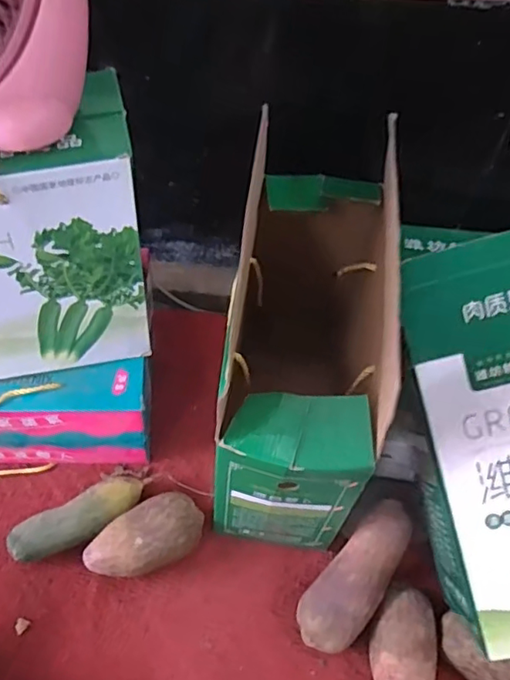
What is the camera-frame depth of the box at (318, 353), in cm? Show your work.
Edges: (268, 105), (237, 537)
Real size parallel to the image plane ≈ 49.7 cm
Size in pixels = √((268 - 237)² + (537 - 105)²) = 433 px
Focal length ≈ 580 px
Distance from the camera = focal length · real size / size in pixels = 580 · 49.7 / 433 = 66.6 cm
